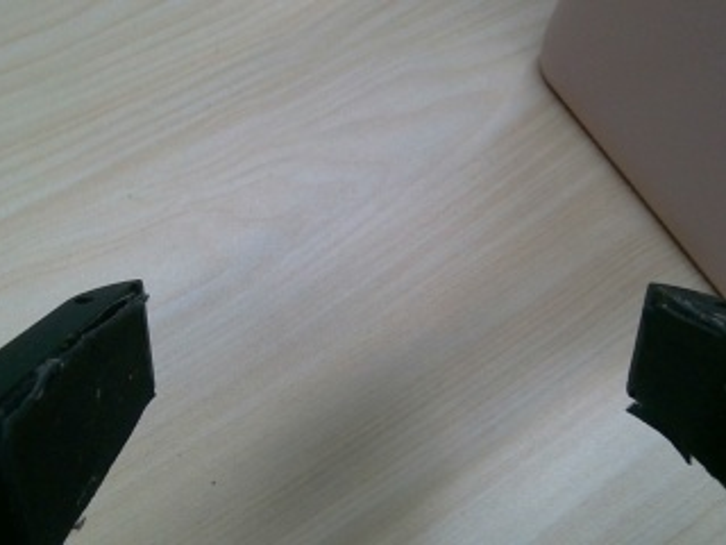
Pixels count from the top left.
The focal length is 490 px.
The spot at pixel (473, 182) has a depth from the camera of 18.5 centimeters.
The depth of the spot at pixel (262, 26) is 20.5 centimeters.
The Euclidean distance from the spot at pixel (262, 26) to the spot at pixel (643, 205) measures 16.7 centimeters.
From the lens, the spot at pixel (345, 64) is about 20.0 centimeters away.
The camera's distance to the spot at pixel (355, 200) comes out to 18.1 centimeters.
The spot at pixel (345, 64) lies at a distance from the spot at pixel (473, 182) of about 7.2 centimeters.
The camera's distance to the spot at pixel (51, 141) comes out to 18.4 centimeters.
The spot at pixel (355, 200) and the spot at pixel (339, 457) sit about 8.8 centimeters from each other.
